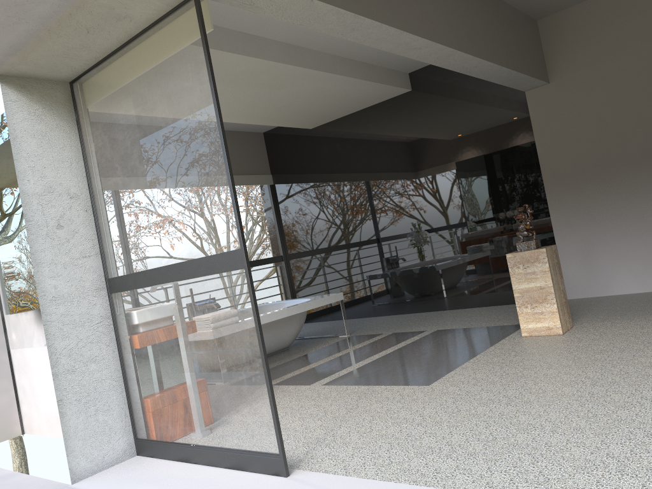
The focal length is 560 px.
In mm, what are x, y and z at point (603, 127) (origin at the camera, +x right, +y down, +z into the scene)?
(2822, -1129, 5732)

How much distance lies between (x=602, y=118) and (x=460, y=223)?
1907 millimetres

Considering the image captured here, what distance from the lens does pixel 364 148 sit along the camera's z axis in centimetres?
758

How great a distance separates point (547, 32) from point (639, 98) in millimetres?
1181

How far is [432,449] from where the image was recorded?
261 cm

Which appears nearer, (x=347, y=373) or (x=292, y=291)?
(x=347, y=373)

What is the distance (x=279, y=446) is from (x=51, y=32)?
230 cm

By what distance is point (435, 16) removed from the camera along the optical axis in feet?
13.4

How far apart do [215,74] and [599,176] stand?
3.97m

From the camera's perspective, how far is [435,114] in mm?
6882

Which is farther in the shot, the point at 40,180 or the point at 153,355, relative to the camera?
the point at 40,180

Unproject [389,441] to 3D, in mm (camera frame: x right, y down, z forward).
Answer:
(317, 1015, 2827)

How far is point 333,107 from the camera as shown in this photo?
7148 millimetres

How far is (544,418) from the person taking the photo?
2.73 metres

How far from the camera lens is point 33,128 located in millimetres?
3255

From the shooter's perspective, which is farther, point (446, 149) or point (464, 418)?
point (446, 149)

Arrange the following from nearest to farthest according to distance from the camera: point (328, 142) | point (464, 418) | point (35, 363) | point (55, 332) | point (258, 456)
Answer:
point (258, 456), point (464, 418), point (55, 332), point (35, 363), point (328, 142)

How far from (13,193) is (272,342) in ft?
10.0

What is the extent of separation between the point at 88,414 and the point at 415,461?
1.90 metres

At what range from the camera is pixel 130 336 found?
2.52 metres

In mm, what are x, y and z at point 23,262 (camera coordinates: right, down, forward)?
(-2039, 161, 3810)

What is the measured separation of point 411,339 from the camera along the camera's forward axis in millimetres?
5546

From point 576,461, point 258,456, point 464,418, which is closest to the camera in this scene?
point 576,461
